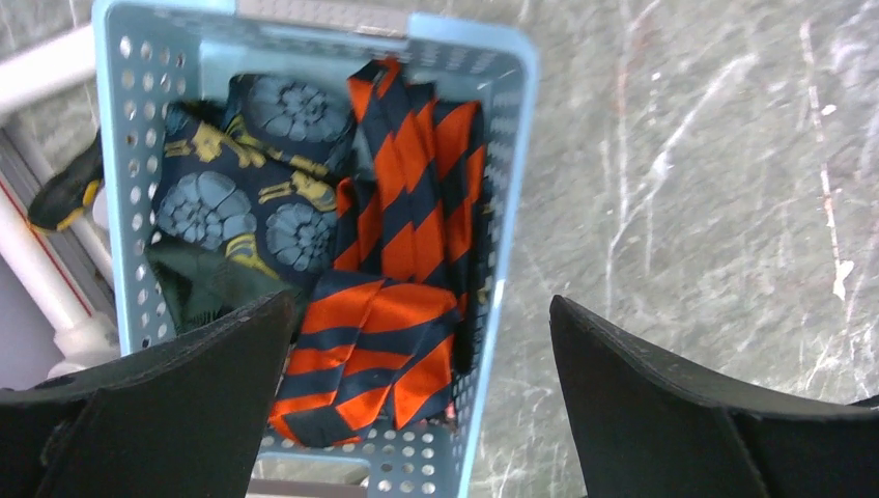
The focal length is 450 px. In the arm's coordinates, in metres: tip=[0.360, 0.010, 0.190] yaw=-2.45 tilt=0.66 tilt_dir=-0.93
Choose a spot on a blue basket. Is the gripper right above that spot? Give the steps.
Blue basket: pixel (118, 187)
Spot straight below the gripper: (421, 236)
Error right in the picture ~ -0.156 m
Error up in the picture ~ 0.030 m
Picture right, in the arm's axes = (cos(yaw), sin(yaw)) = (cos(-2.45), sin(-2.45)) = (-0.770, -0.638)
Picture up, in the arm's axes = (-sin(yaw), cos(yaw)) = (0.638, -0.770)
Move = error right * picture right + error up * picture up = -0.156 * (-0.770, -0.638) + 0.030 * (0.638, -0.770) = (0.139, 0.076) m
New position = tip + move = (0.360, 0.010) + (0.139, 0.076) = (0.499, 0.086) m
Length of the move = sqrt(0.139**2 + 0.076**2) = 0.158 m
Lined up (within 0.02 m)? 0.158 >= 0.02, so no
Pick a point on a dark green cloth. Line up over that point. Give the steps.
Dark green cloth: pixel (198, 285)
Spot straight below the gripper: (421, 236)
Error right in the picture ~ -0.133 m
Error up in the picture ~ -0.030 m
Picture right, in the arm's axes = (cos(yaw), sin(yaw)) = (cos(-2.45), sin(-2.45)) = (-0.770, -0.638)
Picture up, in the arm's axes = (-sin(yaw), cos(yaw)) = (0.638, -0.770)
Move = error right * picture right + error up * picture up = -0.133 * (-0.770, -0.638) + (-0.030) * (0.638, -0.770) = (0.083, 0.108) m
New position = tip + move = (0.360, 0.010) + (0.083, 0.108) = (0.443, 0.118) m
Length of the move = sqrt(0.083**2 + 0.108**2) = 0.136 m
Lined up before the move (within 0.02 m)? 0.136 >= 0.02, so no
